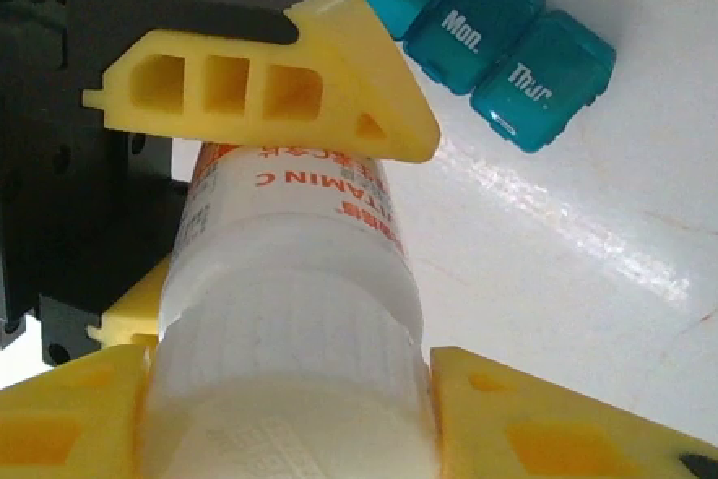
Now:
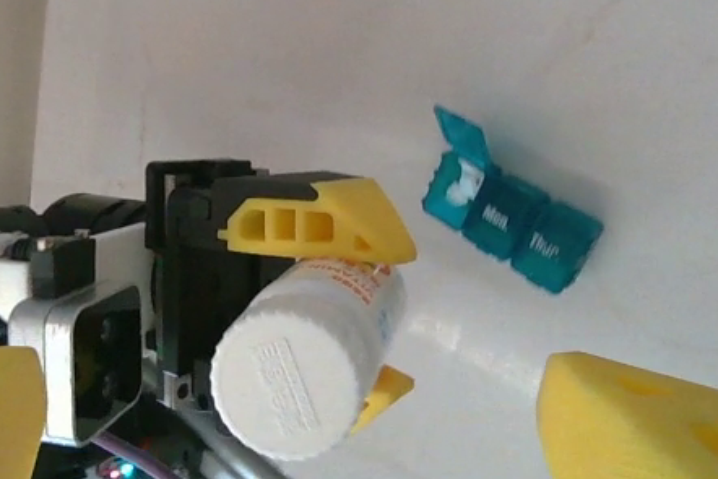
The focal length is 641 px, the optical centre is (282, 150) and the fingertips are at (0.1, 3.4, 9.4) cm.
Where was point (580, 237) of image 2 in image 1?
[584, 78]
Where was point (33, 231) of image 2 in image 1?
out of view
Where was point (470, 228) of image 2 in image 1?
[416, 39]
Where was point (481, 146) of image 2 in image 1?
out of view
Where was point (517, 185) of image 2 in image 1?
out of view
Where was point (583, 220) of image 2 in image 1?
[592, 50]
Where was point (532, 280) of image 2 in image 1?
[498, 126]
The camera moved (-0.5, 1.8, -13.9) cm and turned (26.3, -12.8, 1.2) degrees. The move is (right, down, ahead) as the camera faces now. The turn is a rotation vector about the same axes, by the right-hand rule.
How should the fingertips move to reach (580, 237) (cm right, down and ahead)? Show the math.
Same point in image 1: (584, 78)
Lens distortion: small
With the camera's turn undone = (584, 78) rotated by (-26.3, 12.8, -1.2) degrees = (812, 386)
Shift in x = 812 - 580 = 232 px
Pixels from centre = 812 - 282 = 530 px
Depth = (focal length * move right - pixels from centre * move ahead) / shift = (641 * (-0.5) - 530 * (-13.9)) / 232 = (-320.5 - (-7367)) / 232 = 7046.5 / 232 = 30.4 cm
Right of the camera: about 14.3 cm
Down from the camera: about 4.2 cm
Offset = (right, down, depth) - fingertips = (14.3, 4.2, 30.4) - (0.1, 3.4, 9.4) = (14.2, 0.8, 21.0) cm
Between the fingers? no
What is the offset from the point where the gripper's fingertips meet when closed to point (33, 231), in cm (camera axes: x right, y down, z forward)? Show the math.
Same point in image 1: out of view, so can't triangulate
Depth: about 28.9 cm
Right of the camera = (x - centre x) * depth / focal length = (33 - 282) * 28.9 / 641 = -11.2 cm
Down from the camera = (y - centre y) * depth / focal length = (231 - 150) * 28.9 / 641 = 3.7 cm
Offset = (right, down, depth) - fingertips = (-11.2, 3.7, 28.9) - (0.1, 3.4, 9.4) = (-11.3, 0.3, 19.5) cm
Between the fingers? no
